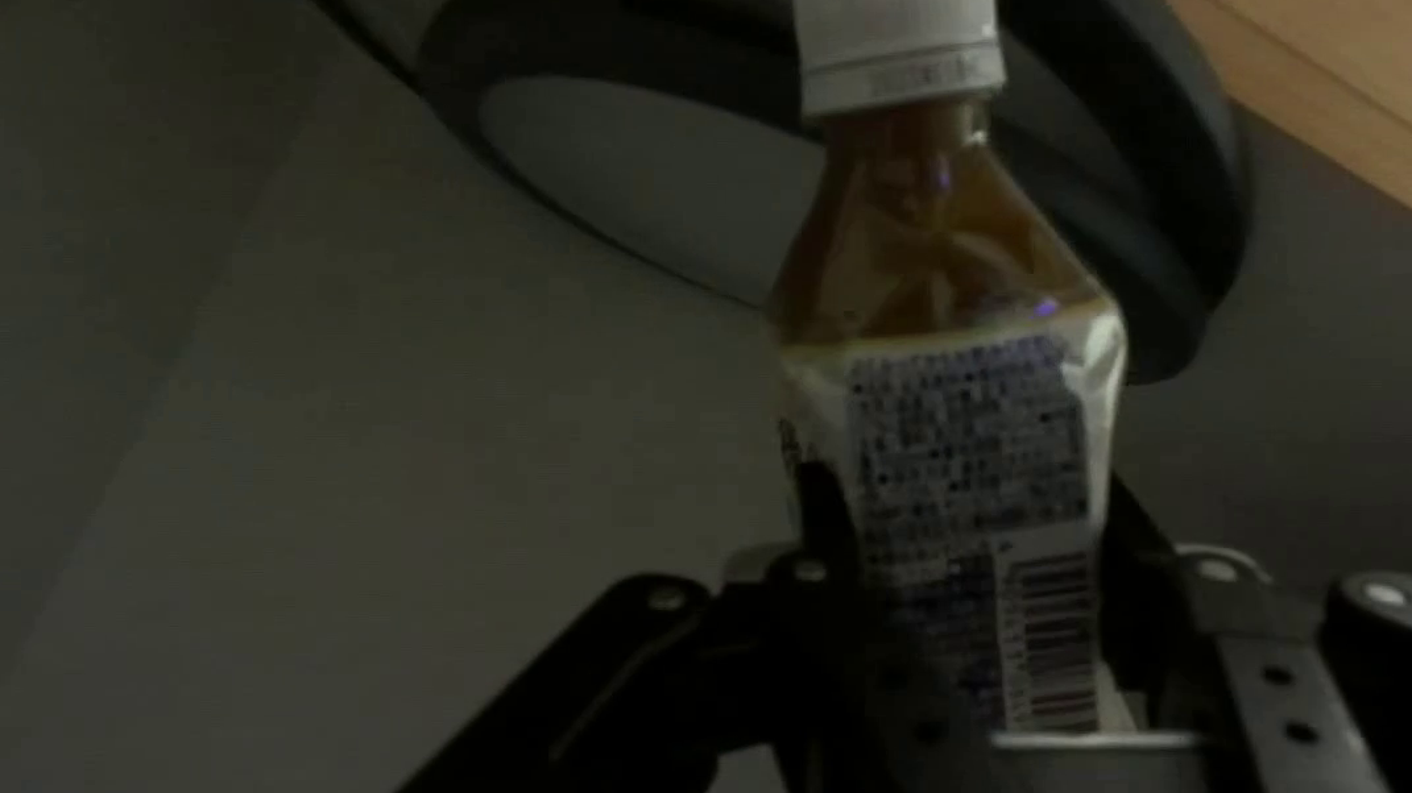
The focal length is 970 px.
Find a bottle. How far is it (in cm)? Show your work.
Location: (947, 328)
Endpoints: (777, 344), (1126, 344)
Span in pixels = 1126 - 777 = 349 px
Real span ~ 5.0 cm
Distance = focal length * real span / span in pixels = 970 * 5.0 / 349 = 13.9 cm
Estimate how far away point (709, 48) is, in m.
0.203
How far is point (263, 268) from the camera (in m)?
0.388
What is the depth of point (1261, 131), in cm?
20.8
